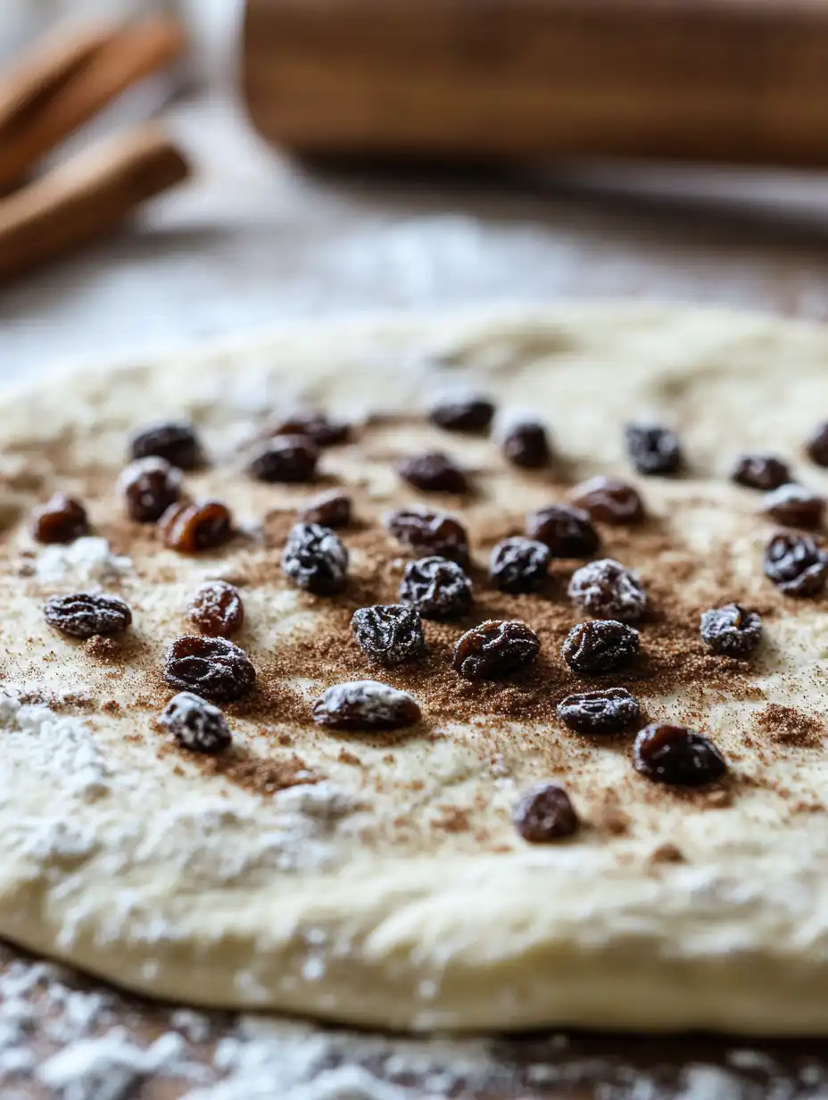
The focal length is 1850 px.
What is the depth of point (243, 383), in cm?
33.0
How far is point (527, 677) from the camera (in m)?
0.256
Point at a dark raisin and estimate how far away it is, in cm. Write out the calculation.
Position in the image: (365, 706)
Edges: (313, 705), (419, 707)
Apparent size = sqrt((419 - 313)^2 + (707 - 705)^2) = 106 px
True size ≈ 1.4 cm
Depth = focal length * true size / apparent size = 1850 * 1.4 / 106 = 24.4 cm
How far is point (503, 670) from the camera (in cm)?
25.4
